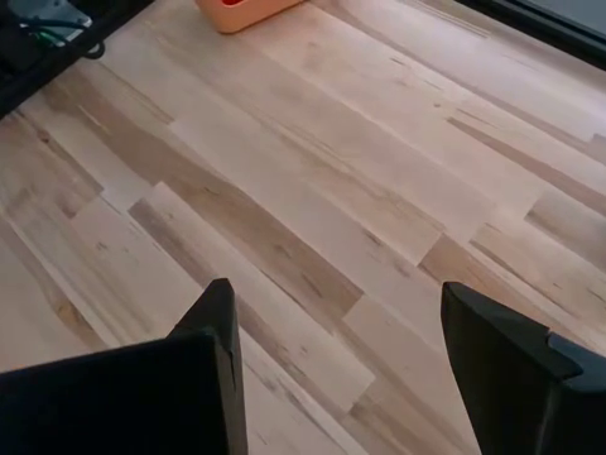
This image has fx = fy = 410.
Input: Let me know the depth of the point at <239, 120>.
Output: ~43.6 cm
Input: is the point at <25, 283> nearer to camera compared to the point at <41, 89>
Output: yes
Input: Estimate the distance between the camera and the point at <61, 38>.
Output: ~51.0 cm
Input: Less than 60 cm between the lens and the point at <293, 124>?
Output: yes
Input: the point at <41, 268> further from lens than the point at <467, 190>
Output: yes
